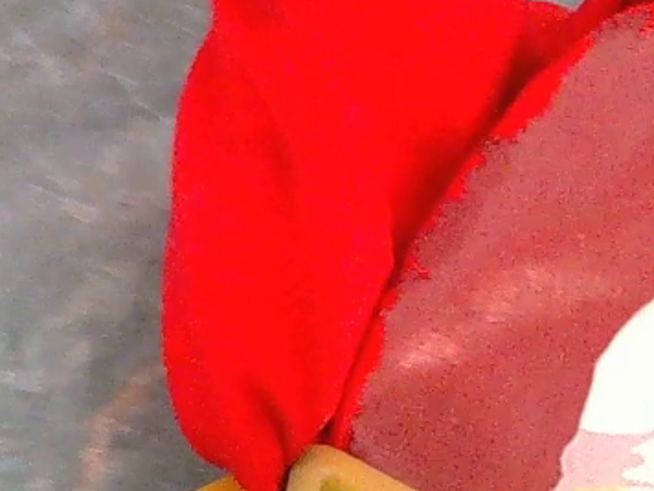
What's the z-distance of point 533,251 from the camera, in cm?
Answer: Roughly 11.6 cm.
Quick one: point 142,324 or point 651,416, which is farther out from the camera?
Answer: The more distant is point 142,324.
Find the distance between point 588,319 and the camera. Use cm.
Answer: Somewhere near 12.1 cm.
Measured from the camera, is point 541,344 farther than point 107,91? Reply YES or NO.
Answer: NO
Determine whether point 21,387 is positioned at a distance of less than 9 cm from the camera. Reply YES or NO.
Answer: NO
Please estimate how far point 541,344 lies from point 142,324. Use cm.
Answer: Roughly 11.7 cm.
